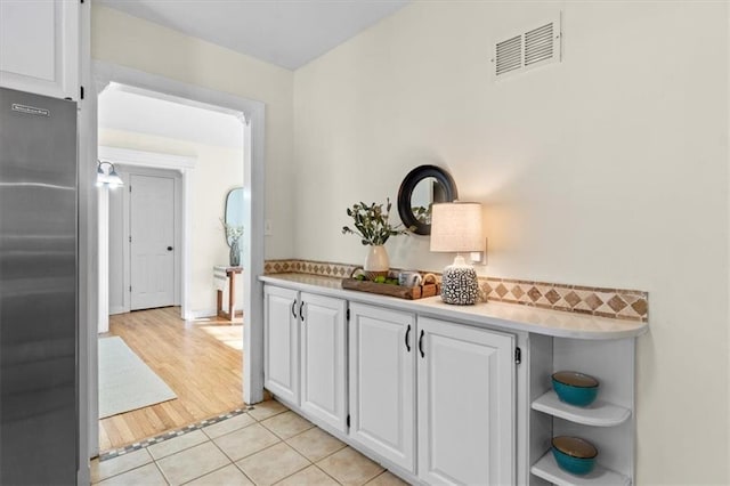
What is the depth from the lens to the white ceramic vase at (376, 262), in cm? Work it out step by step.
Opposite edges: (374, 245), (374, 278)
True size parallel to the image plane ≈ 19.1 cm
Apparent size = 278 - 245 = 33 px
Focal length ≈ 400 px
Distance from the camera = focal length × true size / apparent size = 400 × 19.1 / 33 = 231.5 cm
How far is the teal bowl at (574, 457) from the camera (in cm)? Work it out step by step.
Opposite edges: (551, 451), (597, 451)
True size parallel to the image plane ≈ 18.1 cm
Apparent size = 597 - 551 = 46 px
Distance from the camera = focal length × true size / apparent size = 400 × 18.1 / 46 = 157.4 cm
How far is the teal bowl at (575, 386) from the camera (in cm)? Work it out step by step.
Opposite edges: (551, 384), (599, 384)
True size parallel to the image plane ≈ 18.4 cm
Apparent size = 599 - 551 = 48 px
Distance from the camera = focal length × true size / apparent size = 400 × 18.4 / 48 = 153.3 cm
